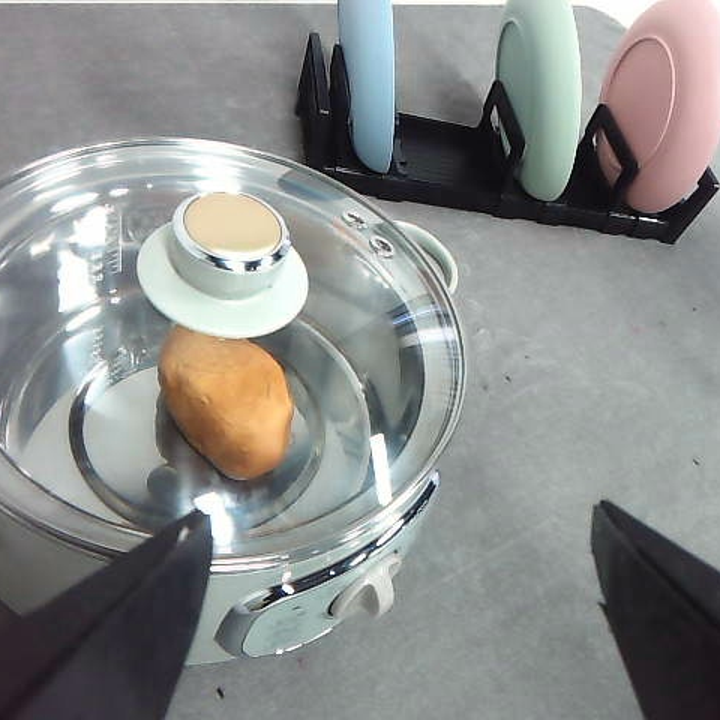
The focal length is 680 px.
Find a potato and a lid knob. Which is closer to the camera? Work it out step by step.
Potato: at (228, 398), depth: about 33.7 cm
Lid knob: at (221, 270), depth: about 26.7 cm
Comparison: 26.7 < 33.7
Answer: lid knob
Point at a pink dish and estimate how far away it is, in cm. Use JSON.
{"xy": [665, 90], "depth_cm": 62.1}
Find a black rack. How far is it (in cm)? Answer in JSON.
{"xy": [447, 164], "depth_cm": 69.3}
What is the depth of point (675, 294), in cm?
69.4
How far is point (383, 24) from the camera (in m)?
0.48
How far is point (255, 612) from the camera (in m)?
0.27
